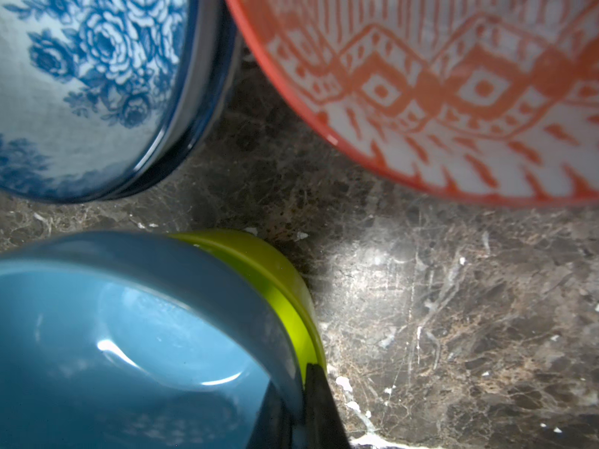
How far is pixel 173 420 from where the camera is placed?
0.102 m

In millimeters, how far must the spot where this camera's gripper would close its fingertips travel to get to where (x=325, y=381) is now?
25

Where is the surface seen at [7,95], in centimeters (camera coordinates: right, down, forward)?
(-11.0, -4.5, 9.3)

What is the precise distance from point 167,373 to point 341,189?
0.114 metres

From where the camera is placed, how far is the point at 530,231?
0.390 feet

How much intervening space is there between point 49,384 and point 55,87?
10.9cm

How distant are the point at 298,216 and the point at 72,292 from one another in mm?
99

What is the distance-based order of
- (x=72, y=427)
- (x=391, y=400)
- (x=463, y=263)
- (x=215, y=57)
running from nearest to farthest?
(x=215, y=57)
(x=72, y=427)
(x=463, y=263)
(x=391, y=400)

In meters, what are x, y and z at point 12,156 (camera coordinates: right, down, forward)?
(-0.098, -0.022, 0.085)

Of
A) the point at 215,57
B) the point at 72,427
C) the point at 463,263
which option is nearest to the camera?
the point at 215,57

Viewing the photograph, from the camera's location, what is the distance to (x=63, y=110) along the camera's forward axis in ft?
0.336

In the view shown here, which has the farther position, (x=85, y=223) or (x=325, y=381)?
(x=85, y=223)

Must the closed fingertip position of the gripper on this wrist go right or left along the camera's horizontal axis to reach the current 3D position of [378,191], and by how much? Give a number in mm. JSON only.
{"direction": "right", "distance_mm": 40}

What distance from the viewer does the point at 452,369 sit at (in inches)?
5.85

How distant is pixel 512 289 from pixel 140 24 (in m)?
0.201

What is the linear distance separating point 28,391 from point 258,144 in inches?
5.02

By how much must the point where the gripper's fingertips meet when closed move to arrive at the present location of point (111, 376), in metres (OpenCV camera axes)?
(-0.077, 0.007, 0.008)

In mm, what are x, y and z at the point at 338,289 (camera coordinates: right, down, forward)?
(23, 35, 146)

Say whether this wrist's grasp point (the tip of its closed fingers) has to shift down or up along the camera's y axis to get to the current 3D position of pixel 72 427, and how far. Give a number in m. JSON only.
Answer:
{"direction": "down", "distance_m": 0.018}

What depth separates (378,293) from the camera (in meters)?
0.143

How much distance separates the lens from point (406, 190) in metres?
0.123

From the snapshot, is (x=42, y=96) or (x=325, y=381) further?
(x=42, y=96)

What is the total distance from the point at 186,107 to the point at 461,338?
0.167m

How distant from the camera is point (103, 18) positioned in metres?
0.101

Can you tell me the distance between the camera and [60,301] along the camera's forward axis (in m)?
0.088

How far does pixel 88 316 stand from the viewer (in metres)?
0.097

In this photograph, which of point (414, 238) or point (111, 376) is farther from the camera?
point (414, 238)
